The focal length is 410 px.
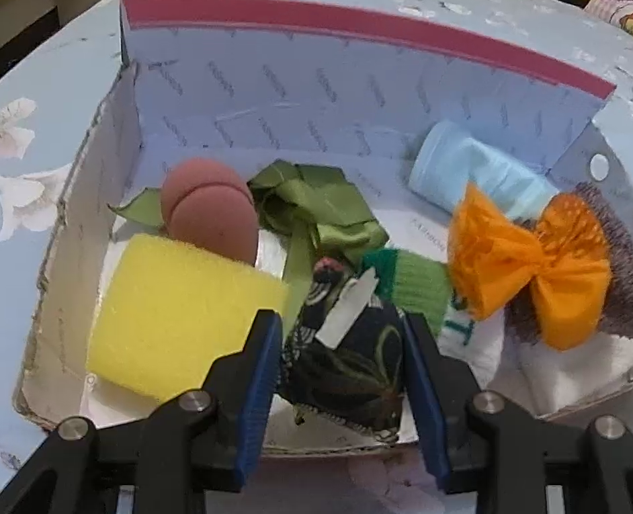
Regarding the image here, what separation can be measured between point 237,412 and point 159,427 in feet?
0.055

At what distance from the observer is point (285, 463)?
14.0 centimetres

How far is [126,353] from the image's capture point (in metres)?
0.128

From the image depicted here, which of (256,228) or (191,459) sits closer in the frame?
(191,459)

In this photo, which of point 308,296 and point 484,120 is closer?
point 308,296

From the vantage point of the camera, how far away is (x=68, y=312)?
0.420 ft

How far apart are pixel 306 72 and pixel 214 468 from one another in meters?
0.176

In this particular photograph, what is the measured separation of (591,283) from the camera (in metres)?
0.125

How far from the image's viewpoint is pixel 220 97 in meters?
0.195

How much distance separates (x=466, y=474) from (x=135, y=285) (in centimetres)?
12.3

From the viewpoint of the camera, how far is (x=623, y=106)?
1.487 feet

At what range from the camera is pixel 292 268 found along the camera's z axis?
0.594 feet

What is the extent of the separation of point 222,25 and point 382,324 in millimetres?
144

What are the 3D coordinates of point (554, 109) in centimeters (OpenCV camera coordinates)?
(14.3, -8.6, 20.5)

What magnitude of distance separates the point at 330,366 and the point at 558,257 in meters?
0.096

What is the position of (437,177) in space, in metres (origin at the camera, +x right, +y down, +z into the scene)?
(0.062, -0.041, 0.203)

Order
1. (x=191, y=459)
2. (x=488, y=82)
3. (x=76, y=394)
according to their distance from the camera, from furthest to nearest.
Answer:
(x=488, y=82) > (x=76, y=394) > (x=191, y=459)

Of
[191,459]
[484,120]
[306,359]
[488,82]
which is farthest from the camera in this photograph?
[484,120]

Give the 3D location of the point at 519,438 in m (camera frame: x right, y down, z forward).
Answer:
(0.038, 0.036, 0.067)

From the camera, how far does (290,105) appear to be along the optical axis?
204 mm

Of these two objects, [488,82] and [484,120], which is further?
[484,120]

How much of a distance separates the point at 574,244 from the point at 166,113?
0.202 metres

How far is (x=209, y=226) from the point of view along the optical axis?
0.156m
